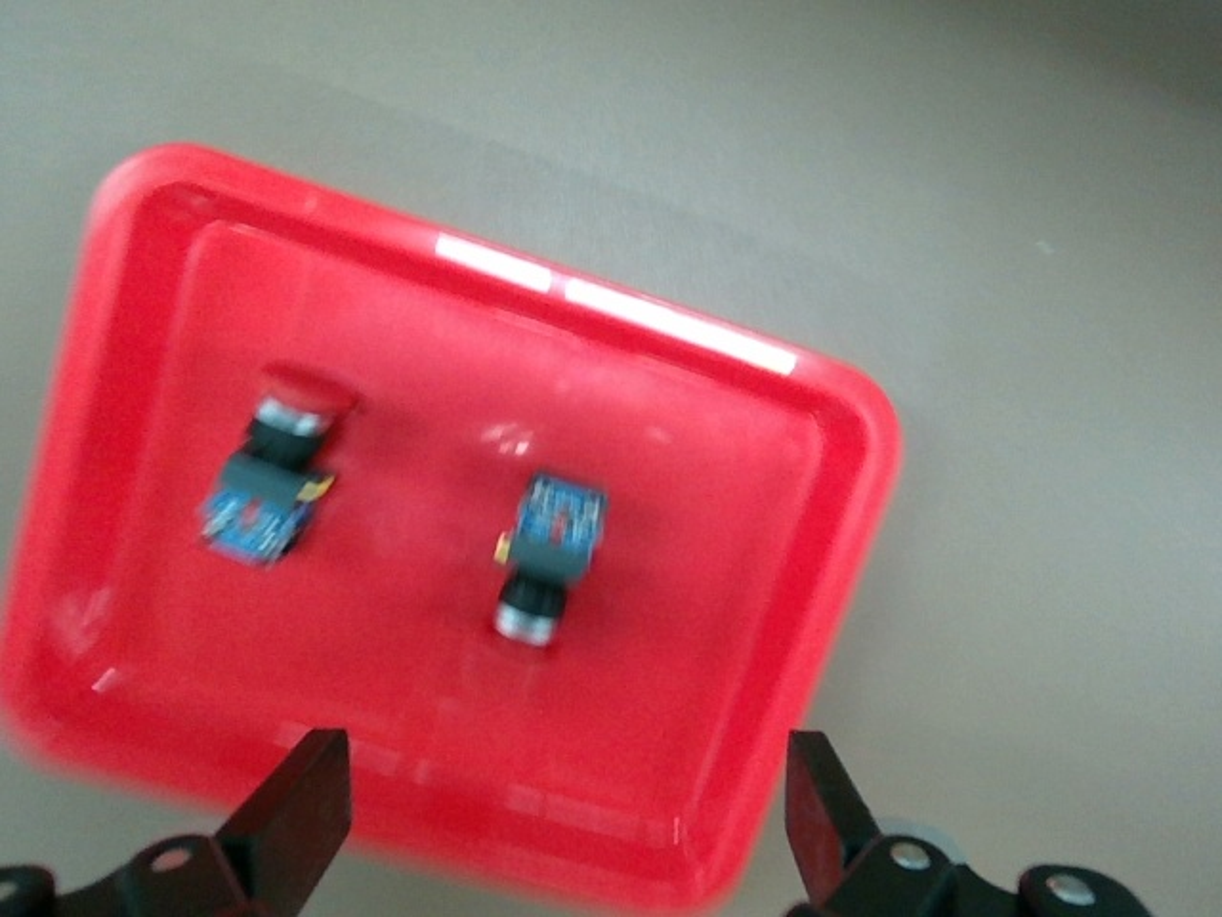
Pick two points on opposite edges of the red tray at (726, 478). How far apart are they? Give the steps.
Actual span ~ 33.2 cm
Edges: (44, 427), (815, 685)
Span in the image = sqrt((815 - 44)**2 + (685 - 427)**2) = 813 px
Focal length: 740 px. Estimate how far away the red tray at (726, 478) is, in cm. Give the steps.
Distance = focal length * actual span / span in the image = 740 * 33.2 / 813 = 30.2 cm
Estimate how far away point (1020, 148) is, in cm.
31.5
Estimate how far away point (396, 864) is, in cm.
35.6
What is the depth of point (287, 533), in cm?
29.9
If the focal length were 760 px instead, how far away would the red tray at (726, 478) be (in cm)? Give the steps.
Distance = focal length * actual span / span in the image = 760 * 33.2 / 813 = 31.0 cm
